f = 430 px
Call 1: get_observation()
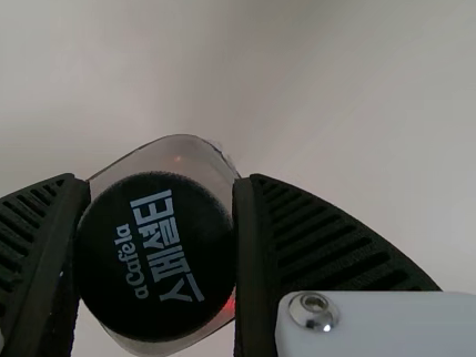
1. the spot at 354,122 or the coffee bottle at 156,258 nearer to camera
coffee bottle at 156,258
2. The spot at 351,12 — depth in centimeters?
35.2
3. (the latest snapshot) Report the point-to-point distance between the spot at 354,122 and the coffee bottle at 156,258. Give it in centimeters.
26.4
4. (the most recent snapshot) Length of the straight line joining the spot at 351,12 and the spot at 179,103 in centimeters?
15.9
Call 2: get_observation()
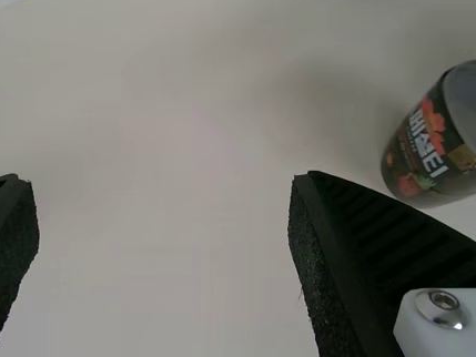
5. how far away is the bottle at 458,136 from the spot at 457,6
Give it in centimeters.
22.0
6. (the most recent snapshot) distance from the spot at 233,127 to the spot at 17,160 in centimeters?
18.6
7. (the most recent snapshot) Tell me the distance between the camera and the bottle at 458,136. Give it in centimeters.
25.9
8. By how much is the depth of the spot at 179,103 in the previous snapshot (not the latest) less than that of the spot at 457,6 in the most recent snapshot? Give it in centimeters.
8.4
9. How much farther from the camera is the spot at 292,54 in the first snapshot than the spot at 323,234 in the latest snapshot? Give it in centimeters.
24.5
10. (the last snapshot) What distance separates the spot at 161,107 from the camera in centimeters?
36.9
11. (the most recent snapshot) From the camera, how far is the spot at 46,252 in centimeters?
33.1
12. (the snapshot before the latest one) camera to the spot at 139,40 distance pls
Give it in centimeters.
33.3
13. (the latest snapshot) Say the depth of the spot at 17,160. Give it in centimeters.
34.9
